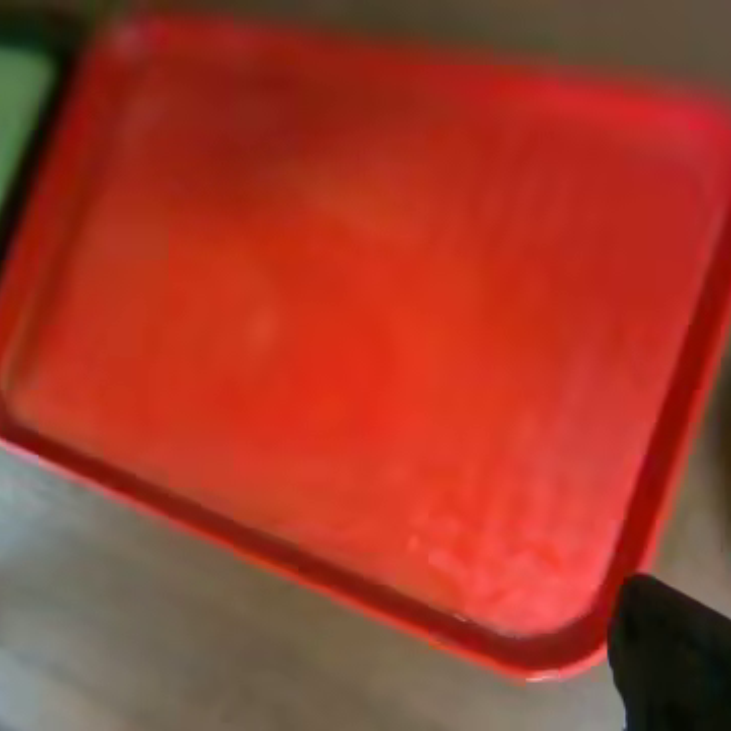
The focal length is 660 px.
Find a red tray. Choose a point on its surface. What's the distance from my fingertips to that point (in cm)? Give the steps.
Where the fingertips would meet: at (291, 605), depth ≈ 9.5 cm
Red tray: at (372, 277), depth ≈ 37.8 cm
Ahead = object depth - fingertip depth = 37.8 - 9.5 = 28.3 cm
Right of the fingertips ≈ 4.6 cm
Down from the fingertips ≈ -8.4 cm
Total distance = √(ahead² + right² + down²) = √(28.3² + 4.6² + (-8.4)²) = 29.9 cm
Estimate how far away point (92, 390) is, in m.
0.42
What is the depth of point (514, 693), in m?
0.32
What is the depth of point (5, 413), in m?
0.44
